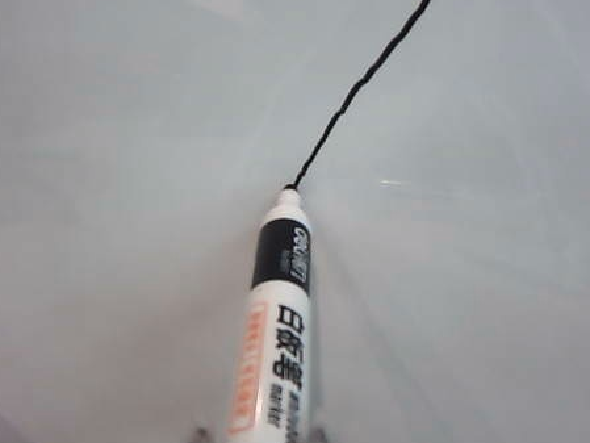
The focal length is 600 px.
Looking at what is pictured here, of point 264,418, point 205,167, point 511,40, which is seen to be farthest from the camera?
point 205,167

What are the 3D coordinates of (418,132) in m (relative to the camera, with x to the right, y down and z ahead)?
(0.035, -0.025, 0.165)

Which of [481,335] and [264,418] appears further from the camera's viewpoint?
[481,335]

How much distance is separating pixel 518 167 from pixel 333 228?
0.061 m

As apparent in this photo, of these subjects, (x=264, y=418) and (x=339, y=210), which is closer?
(x=264, y=418)

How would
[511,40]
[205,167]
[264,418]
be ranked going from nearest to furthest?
[264,418]
[511,40]
[205,167]

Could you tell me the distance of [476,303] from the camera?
0.169m

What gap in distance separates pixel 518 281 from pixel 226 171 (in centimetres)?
10.3

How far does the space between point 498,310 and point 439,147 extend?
0.159 feet

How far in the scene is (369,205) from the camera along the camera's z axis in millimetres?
180

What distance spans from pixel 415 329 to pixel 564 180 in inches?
2.48

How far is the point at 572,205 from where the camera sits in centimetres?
14.8

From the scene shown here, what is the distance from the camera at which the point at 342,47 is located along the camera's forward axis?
6.80 inches

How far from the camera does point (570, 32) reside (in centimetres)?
13.9

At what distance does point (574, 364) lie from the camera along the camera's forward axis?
158 mm

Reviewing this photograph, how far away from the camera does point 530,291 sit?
0.525 feet

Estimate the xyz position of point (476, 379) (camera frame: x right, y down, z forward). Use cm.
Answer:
(5.3, 4.6, 17.5)

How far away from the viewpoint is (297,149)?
190mm

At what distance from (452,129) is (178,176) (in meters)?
0.107

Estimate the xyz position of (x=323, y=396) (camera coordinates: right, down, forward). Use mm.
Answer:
(10, 61, 210)

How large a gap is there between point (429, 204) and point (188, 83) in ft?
0.313

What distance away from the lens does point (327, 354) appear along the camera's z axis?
204 mm
